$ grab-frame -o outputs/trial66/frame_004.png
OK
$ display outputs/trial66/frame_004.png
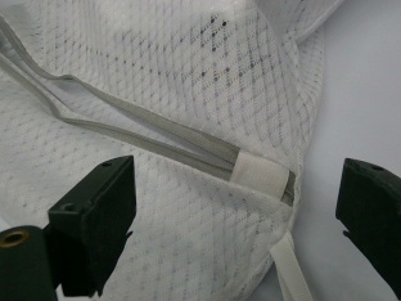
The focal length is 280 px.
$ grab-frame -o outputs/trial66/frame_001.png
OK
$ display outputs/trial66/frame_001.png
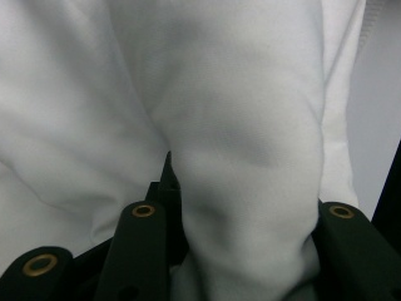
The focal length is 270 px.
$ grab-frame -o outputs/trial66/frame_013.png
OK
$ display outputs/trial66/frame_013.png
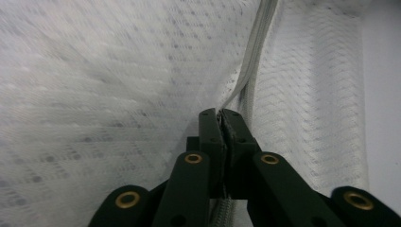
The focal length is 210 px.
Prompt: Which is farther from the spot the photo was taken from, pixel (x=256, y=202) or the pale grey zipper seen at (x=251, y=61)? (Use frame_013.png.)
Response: the pale grey zipper seen at (x=251, y=61)

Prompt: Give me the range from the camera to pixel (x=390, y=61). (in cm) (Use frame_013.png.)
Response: approximately 15.1 cm

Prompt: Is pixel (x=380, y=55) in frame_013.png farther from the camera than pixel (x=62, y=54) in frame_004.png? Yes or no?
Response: no

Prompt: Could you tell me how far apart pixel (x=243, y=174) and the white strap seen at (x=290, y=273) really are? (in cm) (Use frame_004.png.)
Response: approximately 4.1 cm

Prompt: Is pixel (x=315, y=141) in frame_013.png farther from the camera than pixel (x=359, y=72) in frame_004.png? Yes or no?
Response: no

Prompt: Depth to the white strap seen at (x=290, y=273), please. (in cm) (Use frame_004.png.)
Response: approximately 9.6 cm

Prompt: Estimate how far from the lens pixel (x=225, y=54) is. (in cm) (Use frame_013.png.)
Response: approximately 13.4 cm

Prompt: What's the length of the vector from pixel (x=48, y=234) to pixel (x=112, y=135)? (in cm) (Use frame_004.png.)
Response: approximately 11.1 cm

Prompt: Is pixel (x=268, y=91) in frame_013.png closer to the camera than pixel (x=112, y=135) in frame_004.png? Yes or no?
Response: yes

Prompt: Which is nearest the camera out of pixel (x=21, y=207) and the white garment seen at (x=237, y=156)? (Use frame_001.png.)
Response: the white garment seen at (x=237, y=156)

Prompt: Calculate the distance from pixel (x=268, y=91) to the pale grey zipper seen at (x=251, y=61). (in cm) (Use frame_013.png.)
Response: approximately 2.2 cm

